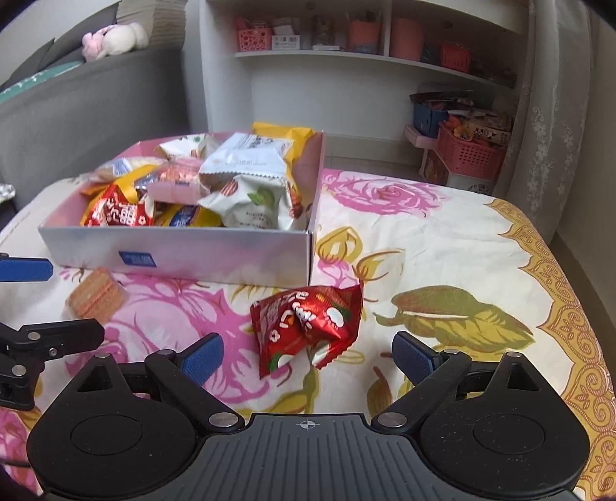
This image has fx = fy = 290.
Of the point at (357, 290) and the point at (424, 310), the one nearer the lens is the point at (357, 290).
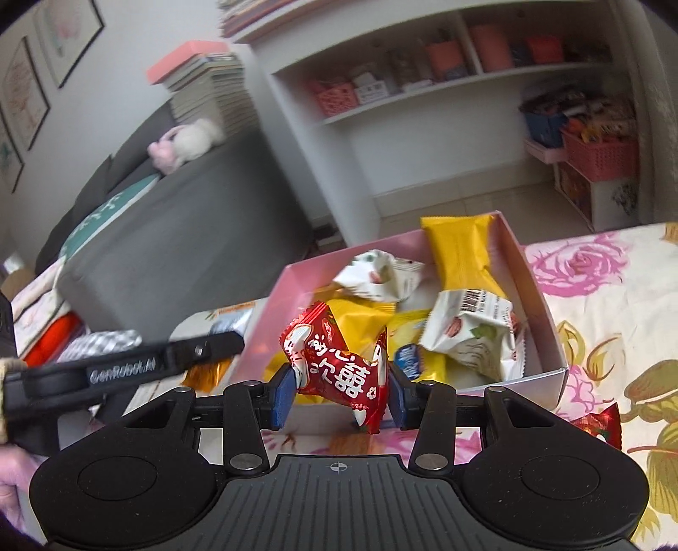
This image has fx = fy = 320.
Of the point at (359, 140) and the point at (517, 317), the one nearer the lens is the point at (517, 317).
